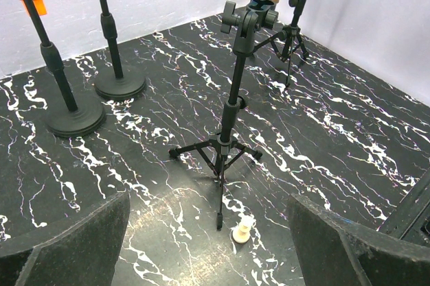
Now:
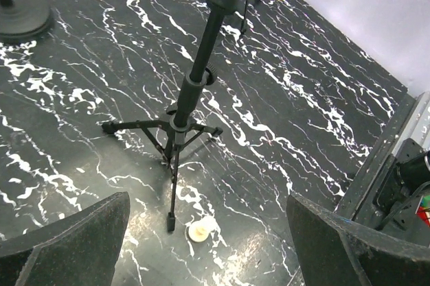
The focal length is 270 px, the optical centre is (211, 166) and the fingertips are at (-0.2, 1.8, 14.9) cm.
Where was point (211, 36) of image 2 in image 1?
[239, 71]
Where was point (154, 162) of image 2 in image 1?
[208, 179]
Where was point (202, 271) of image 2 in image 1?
[243, 267]
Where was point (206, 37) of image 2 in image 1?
[235, 73]
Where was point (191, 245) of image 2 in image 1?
[235, 245]
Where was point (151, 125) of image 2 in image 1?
[204, 145]
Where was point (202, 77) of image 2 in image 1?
[237, 101]
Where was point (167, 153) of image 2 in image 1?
[216, 168]
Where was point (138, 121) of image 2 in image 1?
[195, 144]
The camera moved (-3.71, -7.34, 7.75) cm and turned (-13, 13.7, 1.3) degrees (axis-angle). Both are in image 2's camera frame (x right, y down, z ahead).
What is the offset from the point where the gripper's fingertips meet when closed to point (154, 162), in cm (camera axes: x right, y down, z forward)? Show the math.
Match in image 1: (208, 179)
Lens distortion: small
Without the rotation = (208, 179) rotated by (13, -13.7, -1.3) degrees = (141, 117)
Disparity in y = 117 - 162 = -45 px
Pixels from centre = 117 - 166 = -49 px
Depth = (focal length * move down - pixels from centre * move ahead) / disparity = (270 * (-7.34) - (-49) * 7.75) / (-45) = (-1981.8 - (-379.75)) / (-45) = -1602.05 / (-45) = 35.6 cm
Right of the camera = (x - centre x) * depth / focal length = (154 - 211) * 35.6 / 270 = -7.5 cm
Down from the camera = (y - centre y) * depth / focal length = (162 - 166) * 35.6 / 270 = -0.5 cm
From the fingertips = (right, down, depth) - fingertips = (-7.5, -0.5, 35.6) - (-0.2, 1.8, 14.9) = (-7.3, -2.3, 20.7) cm
Between the fingers? no
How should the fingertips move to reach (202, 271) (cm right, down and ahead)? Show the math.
Match in image 1: (243, 267)
Lens distortion: small
Without the rotation = (243, 267) rotated by (13, -13.7, -1.3) degrees = (179, 201)
Disparity in y = 201 - 271 = -70 px
Pixels from centre = 201 - 166 = 35 px
Depth = (focal length * move down - pixels from centre * move ahead) / disparity = (270 * (-7.34) - 35 * 7.75) / (-70) = (-1981.8 - 271.25) / (-70) = -2253.05 / (-70) = 32.2 cm
Right of the camera = (x - centre x) * depth / focal length = (202 - 211) * 32.2 / 270 = -1.1 cm
Down from the camera = (y - centre y) * depth / focal length = (271 - 166) * 32.2 / 270 = 12.5 cm
From the fingertips = (right, down, depth) - fingertips = (-1.1, 12.5, 32.2) - (-0.2, 1.8, 14.9) = (-0.9, 10.7, 17.3) cm
Between the fingers? no
